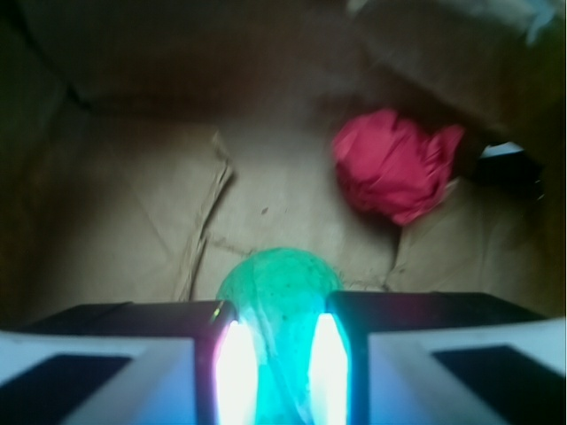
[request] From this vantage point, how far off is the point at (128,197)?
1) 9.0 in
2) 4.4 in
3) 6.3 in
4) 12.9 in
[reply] 3
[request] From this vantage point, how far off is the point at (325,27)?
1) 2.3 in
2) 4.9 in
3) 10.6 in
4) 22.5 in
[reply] 2
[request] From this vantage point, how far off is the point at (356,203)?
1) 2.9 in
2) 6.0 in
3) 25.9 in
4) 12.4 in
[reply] 2
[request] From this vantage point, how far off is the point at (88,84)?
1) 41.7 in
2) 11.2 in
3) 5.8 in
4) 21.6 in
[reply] 3
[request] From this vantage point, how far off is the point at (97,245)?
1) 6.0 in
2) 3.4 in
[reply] 1
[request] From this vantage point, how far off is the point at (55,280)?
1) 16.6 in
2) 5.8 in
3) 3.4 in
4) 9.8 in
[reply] 2
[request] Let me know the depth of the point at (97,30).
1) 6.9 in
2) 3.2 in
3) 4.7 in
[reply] 3
